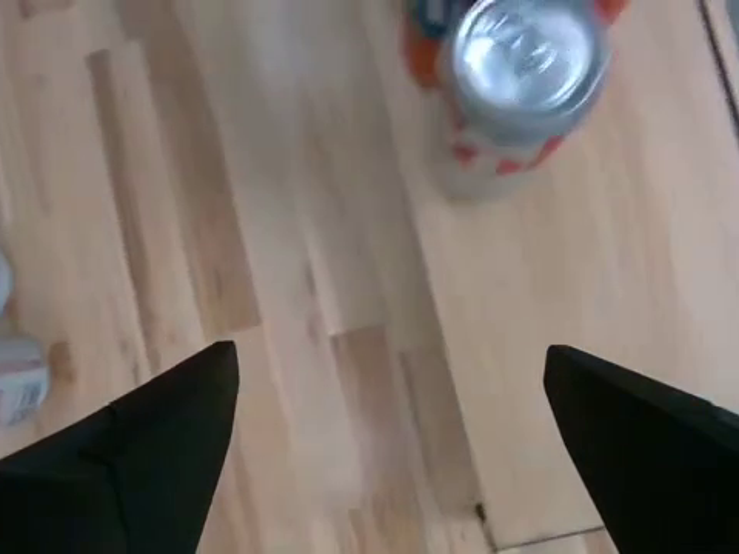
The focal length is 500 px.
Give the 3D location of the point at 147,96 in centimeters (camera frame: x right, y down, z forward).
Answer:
(-16.6, -13.5, 36.6)

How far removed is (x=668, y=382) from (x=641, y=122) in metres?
0.155

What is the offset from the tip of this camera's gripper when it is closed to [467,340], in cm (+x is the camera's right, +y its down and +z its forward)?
(5.0, 2.0, 19.1)

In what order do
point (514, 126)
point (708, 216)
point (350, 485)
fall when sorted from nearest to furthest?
point (514, 126)
point (708, 216)
point (350, 485)

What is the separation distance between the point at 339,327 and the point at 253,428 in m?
0.094

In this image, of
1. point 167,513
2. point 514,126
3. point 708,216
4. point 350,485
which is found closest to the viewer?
point 167,513

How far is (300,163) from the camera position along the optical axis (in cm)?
35.8

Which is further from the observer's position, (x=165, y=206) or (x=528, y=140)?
(x=165, y=206)

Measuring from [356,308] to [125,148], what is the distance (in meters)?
0.209

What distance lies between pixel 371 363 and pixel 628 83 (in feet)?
0.786

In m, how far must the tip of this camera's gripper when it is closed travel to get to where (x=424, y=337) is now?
0.241

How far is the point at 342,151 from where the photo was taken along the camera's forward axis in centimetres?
35.7

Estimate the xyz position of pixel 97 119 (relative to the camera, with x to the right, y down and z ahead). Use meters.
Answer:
(-0.204, -0.118, 0.367)

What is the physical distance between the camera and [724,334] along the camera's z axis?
29.4 cm

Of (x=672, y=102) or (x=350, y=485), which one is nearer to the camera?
(x=672, y=102)

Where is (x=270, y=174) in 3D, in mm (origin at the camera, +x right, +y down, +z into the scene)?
(-72, -74, 358)

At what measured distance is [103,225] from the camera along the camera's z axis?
1.187ft

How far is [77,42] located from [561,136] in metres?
0.367

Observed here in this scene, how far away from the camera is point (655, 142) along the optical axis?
0.990 feet

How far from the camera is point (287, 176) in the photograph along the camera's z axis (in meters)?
0.358

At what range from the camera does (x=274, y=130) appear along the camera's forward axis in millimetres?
360

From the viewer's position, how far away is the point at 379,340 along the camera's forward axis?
348mm

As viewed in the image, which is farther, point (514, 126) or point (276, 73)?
point (276, 73)

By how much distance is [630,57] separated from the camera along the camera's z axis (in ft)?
0.999

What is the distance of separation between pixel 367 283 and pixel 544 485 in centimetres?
16.7

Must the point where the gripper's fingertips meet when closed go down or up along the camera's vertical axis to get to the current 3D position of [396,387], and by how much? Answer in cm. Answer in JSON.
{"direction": "down", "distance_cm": 5.7}

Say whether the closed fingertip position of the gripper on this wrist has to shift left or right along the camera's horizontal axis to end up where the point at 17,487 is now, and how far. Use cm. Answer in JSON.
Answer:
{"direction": "left", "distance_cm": 4.0}
